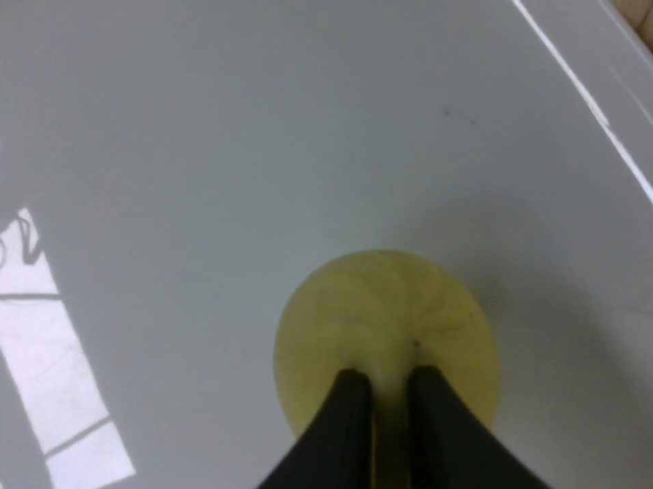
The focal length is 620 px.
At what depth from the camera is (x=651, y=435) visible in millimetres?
148

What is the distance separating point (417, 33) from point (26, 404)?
0.528 ft

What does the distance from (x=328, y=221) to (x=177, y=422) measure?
72 mm

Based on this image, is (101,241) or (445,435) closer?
(445,435)

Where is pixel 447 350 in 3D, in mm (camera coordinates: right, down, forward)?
(24, 21, 120)

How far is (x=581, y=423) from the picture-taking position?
0.153m

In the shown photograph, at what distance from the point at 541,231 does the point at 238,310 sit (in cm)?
8.9

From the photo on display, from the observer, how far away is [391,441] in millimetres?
109

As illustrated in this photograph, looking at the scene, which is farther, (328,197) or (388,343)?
(328,197)

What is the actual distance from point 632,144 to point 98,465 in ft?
0.567

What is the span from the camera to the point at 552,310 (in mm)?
160

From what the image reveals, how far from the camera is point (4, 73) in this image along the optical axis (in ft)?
0.705

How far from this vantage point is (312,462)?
82mm

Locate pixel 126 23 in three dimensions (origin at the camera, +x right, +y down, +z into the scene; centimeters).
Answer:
(-6.5, -7.2, 20.7)

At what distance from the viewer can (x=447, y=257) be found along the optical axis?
169 mm

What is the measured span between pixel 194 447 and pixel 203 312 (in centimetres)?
3.9

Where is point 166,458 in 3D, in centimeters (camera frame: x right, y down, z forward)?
(-4.5, 6.1, 17.8)

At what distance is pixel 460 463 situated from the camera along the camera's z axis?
8.0 centimetres

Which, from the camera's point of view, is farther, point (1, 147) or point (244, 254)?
point (1, 147)

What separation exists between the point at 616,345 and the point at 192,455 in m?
0.119

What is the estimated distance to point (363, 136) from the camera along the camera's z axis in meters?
0.181

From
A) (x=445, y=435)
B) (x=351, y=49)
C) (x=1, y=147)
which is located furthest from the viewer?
(x=1, y=147)

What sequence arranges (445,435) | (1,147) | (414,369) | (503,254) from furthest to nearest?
(1,147) → (503,254) → (414,369) → (445,435)
